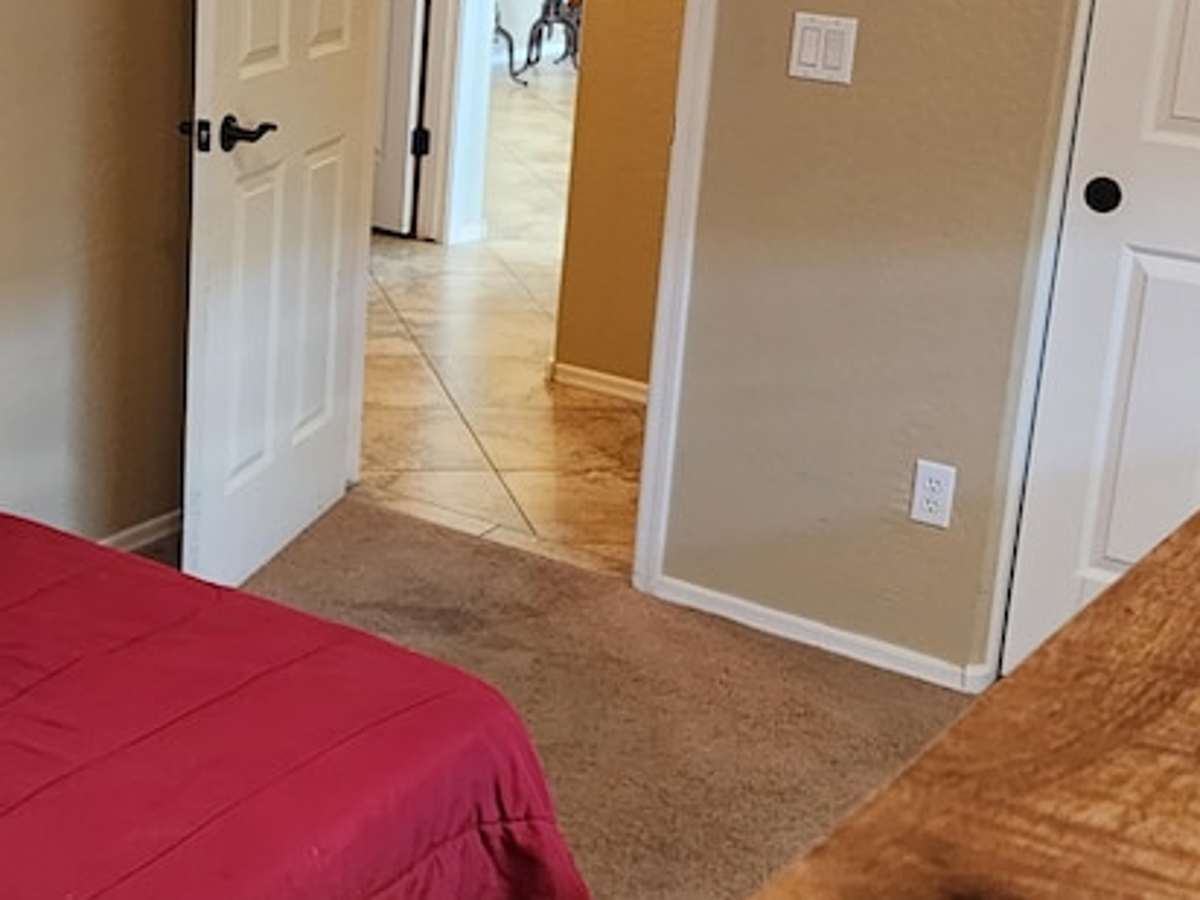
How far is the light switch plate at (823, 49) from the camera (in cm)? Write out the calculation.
Opposite edges: (825, 14), (818, 83)
Physical size ≈ 12.3 cm
Size in pixels = √((825 - 818)² + (83 - 14)²) = 69 px
Focal length ≈ 1930 px
Depth = focal length · physical size / size in pixels = 1930 · 12.3 / 69 = 344.0 cm
